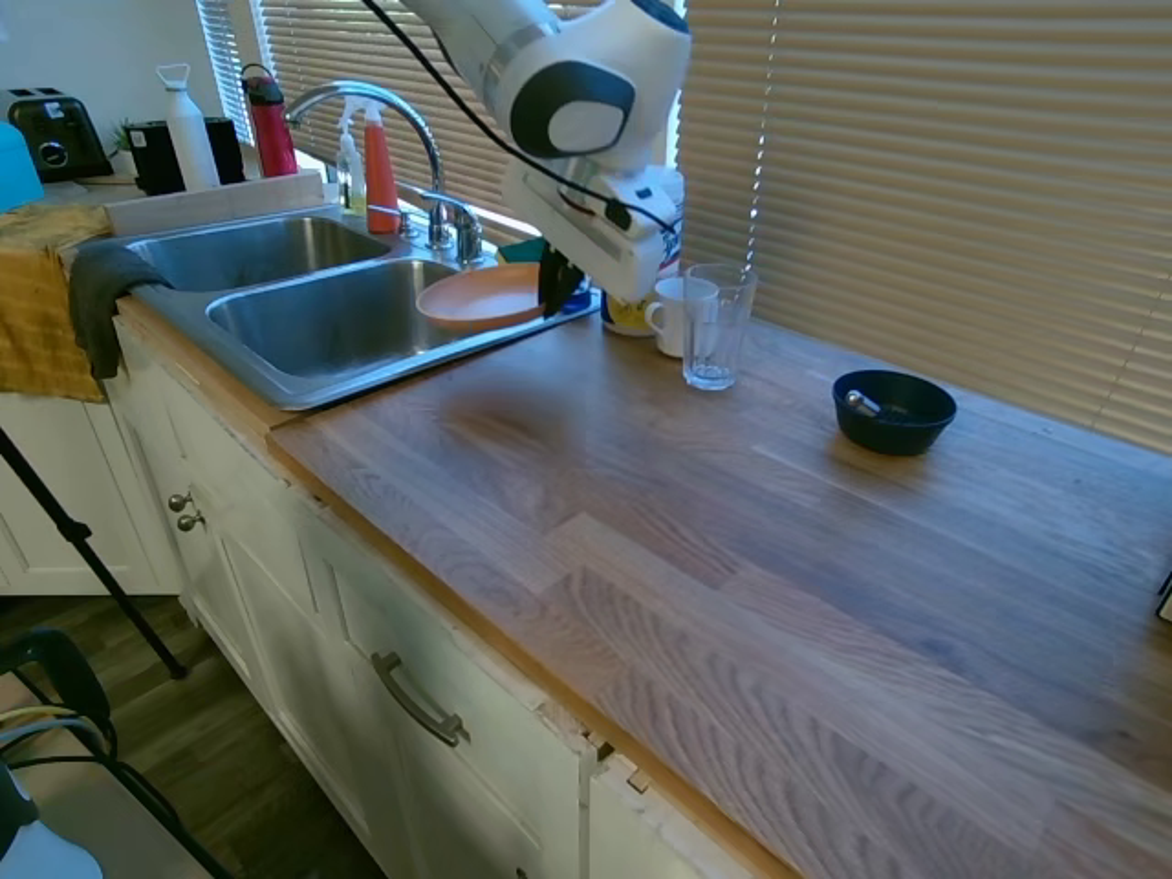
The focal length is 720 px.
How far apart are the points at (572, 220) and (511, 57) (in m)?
0.194
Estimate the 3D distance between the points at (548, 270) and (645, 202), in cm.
15.7
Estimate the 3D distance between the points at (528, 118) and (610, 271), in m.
0.194
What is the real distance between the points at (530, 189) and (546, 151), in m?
0.169
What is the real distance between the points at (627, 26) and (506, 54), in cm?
9.7
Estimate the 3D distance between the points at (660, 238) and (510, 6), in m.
0.235
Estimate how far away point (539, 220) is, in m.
0.756
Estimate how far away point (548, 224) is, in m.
0.749
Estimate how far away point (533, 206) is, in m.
0.753
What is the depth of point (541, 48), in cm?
54.3
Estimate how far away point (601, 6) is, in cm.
56.6
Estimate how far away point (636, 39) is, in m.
0.566
